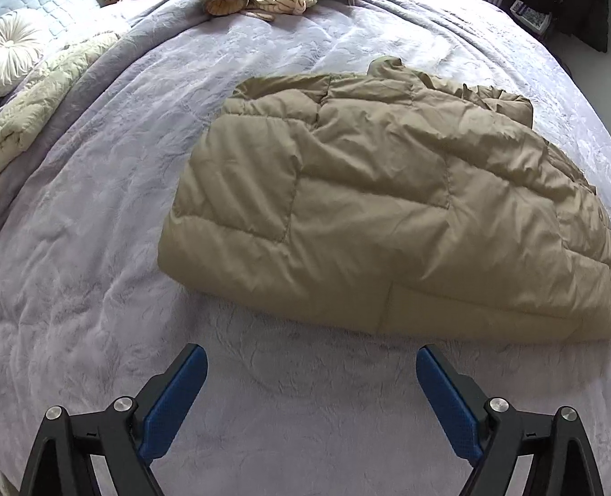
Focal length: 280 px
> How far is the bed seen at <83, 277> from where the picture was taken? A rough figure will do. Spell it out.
twenty-five centimetres
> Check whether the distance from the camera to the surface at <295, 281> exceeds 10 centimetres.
yes
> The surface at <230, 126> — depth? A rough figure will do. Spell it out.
twenty-four centimetres
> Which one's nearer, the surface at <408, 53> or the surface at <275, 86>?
the surface at <275, 86>
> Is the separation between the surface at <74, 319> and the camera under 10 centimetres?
no
